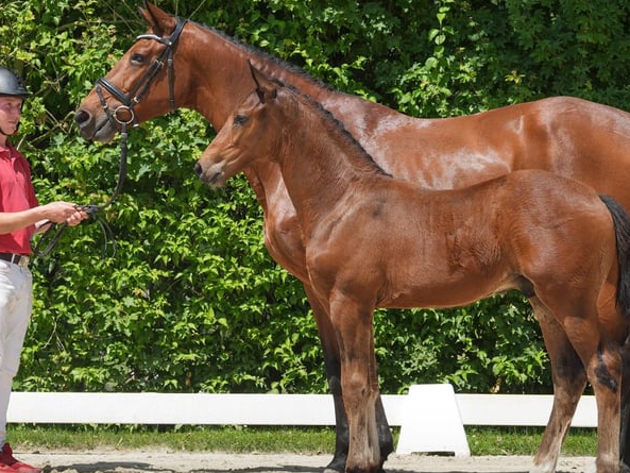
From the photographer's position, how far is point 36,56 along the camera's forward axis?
1822cm

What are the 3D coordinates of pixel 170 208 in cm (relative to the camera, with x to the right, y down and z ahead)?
(-111, -21, 1842)

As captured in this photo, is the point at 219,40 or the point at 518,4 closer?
the point at 219,40

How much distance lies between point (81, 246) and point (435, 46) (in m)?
3.08

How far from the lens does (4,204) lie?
13101 mm

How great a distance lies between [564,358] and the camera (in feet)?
38.7

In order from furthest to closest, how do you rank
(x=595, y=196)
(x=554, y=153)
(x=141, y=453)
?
1. (x=141, y=453)
2. (x=554, y=153)
3. (x=595, y=196)

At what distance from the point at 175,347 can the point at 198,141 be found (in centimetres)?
165

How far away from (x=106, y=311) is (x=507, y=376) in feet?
10.1

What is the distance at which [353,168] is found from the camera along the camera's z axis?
11900mm

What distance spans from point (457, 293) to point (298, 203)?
999 millimetres

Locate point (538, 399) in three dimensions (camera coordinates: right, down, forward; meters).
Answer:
(1.56, 1.14, 16.76)

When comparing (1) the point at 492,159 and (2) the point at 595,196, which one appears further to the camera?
(1) the point at 492,159

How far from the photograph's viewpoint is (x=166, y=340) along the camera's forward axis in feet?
60.4

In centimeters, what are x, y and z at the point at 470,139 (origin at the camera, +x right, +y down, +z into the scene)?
(89, -56, 1378)

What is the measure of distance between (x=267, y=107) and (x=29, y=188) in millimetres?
2360

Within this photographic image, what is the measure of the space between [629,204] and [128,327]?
574cm

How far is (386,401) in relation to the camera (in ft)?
54.8

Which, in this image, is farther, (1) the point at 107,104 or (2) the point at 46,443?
(2) the point at 46,443

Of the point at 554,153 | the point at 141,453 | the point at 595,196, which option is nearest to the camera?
the point at 595,196

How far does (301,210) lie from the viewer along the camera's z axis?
1196cm

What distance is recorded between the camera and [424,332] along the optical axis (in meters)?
18.2

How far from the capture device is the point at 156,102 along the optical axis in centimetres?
1392
